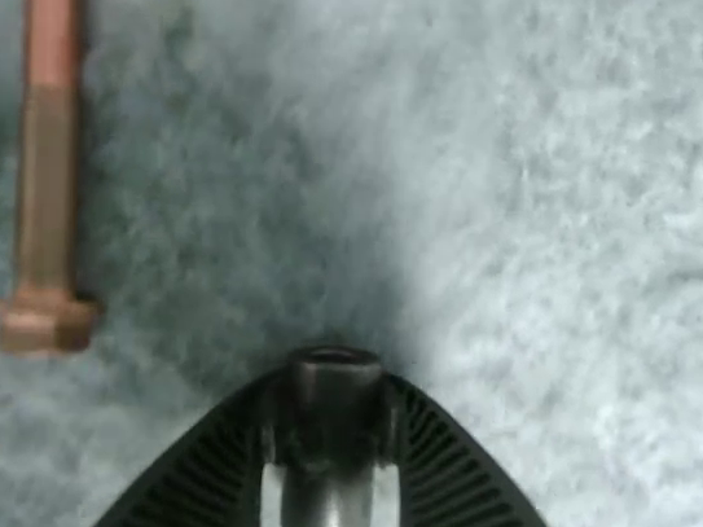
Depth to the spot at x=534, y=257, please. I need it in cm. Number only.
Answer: 11.9
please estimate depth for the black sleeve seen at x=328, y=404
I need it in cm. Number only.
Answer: 10.1
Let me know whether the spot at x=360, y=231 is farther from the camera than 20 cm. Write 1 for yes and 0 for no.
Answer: 0
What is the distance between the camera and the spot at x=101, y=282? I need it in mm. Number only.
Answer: 112
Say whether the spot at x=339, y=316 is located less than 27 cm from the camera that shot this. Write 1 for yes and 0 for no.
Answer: 1
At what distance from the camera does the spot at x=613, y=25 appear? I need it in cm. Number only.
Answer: 11.8
